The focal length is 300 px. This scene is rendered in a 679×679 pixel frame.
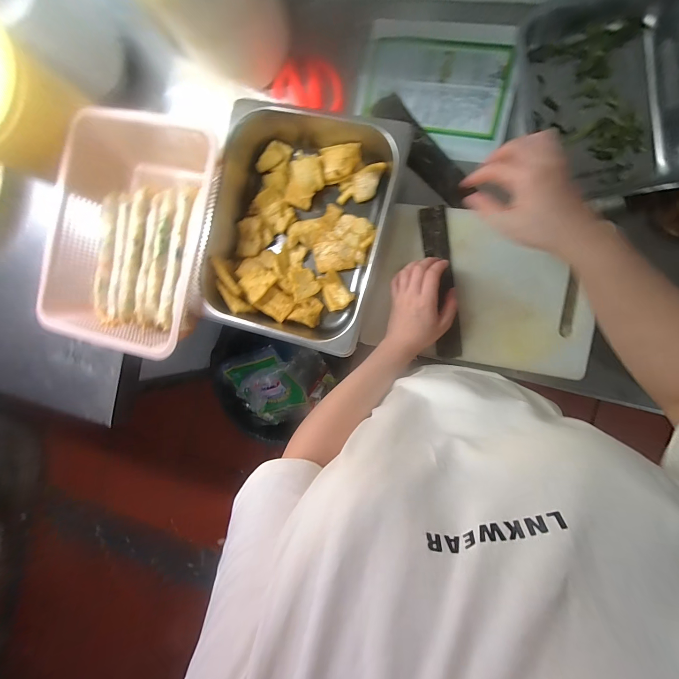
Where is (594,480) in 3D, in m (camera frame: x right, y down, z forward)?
(0.148, 0.082, 0.173)

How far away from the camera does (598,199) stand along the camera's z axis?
1.360 ft

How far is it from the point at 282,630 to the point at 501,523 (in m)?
0.135

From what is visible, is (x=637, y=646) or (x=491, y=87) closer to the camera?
(x=637, y=646)

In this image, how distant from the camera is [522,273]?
0.413 meters

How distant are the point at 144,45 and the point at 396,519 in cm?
88.6

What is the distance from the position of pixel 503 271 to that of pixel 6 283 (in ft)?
3.185

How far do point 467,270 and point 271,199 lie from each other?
12.67 inches

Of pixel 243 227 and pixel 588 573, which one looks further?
pixel 243 227

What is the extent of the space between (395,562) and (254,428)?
79.7 centimetres

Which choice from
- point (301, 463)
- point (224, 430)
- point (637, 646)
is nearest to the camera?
point (637, 646)

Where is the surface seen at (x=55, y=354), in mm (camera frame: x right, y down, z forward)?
(-563, 29, 594)

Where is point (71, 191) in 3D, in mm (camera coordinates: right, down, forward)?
(-424, -234, 473)

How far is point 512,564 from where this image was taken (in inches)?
6.18

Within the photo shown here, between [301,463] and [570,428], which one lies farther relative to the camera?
[301,463]

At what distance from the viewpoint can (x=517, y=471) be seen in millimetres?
203

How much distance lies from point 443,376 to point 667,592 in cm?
24.0

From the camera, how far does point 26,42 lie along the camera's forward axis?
0.428m

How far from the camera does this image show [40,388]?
62.4 cm

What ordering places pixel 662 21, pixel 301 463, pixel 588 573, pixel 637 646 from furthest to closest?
1. pixel 662 21
2. pixel 301 463
3. pixel 588 573
4. pixel 637 646

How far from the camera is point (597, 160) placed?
1.344 ft

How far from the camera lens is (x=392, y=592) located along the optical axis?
161mm

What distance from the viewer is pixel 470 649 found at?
0.448 ft
